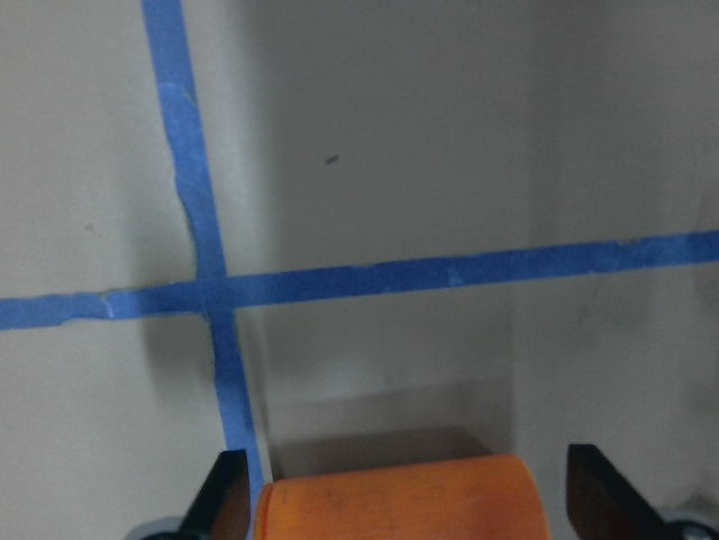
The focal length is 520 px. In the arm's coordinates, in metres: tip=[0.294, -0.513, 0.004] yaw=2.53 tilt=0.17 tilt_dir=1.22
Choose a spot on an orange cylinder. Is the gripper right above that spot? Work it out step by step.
Orange cylinder: at (478, 497)
Going straight down, the gripper lands at: (403, 459)
Error right in the picture ≈ 0.020 m
Error up in the picture ≈ -0.003 m
Picture right, in the arm's axes = (cos(yaw), sin(yaw)) = (cos(2.53), sin(2.53)) = (-0.819, 0.574)
Picture up, in the arm's axes = (-sin(yaw), cos(yaw)) = (-0.574, -0.819)
Move = error right · picture right + error up · picture up = 0.020 · (-0.819, 0.574) + (-0.003) · (-0.574, -0.819) = (-0.015, 0.014) m
Goal = tip + move = (0.294, -0.513) + (-0.015, 0.014) = (0.279, -0.499) m
Length of the move = √((-0.015)² + 0.014²) = 0.021 m
Lined up (within 0.02 m)? 0.021 ≥ 0.02, so no
